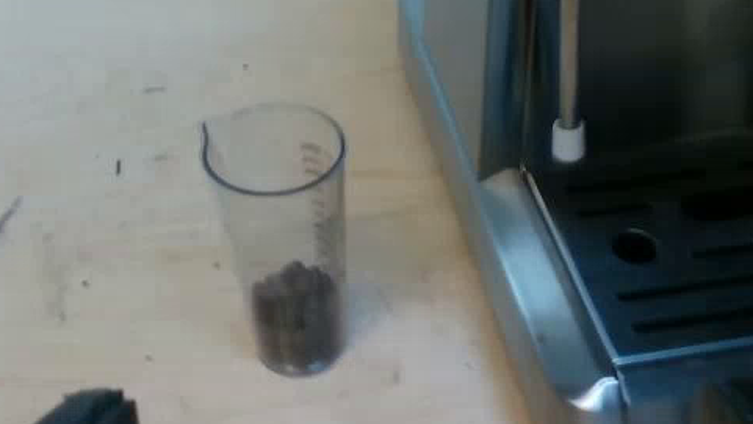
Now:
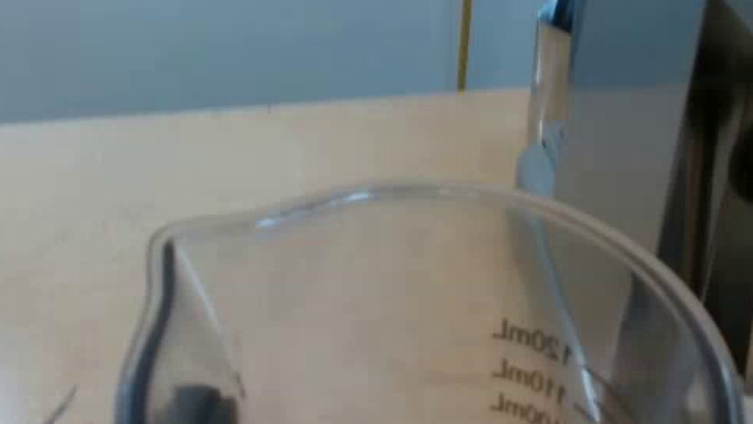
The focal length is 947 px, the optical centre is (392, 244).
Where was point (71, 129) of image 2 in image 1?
out of view
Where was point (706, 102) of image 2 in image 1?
out of view
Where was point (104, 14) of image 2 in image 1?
out of view
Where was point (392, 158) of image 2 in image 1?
[292, 6]
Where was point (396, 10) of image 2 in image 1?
out of view
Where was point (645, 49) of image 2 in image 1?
out of view
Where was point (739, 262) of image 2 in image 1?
[550, 18]
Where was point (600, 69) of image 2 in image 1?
out of view
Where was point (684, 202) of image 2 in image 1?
out of view
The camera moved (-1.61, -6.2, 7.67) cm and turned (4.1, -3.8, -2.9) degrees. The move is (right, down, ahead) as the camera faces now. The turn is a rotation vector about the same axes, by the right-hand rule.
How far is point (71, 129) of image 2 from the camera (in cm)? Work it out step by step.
Same point in image 1: out of view, so can't triangulate
Depth ~ 58.7 cm
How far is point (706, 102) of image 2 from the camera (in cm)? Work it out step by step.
Same point in image 1: out of view, so can't triangulate
Depth ~ 26.5 cm
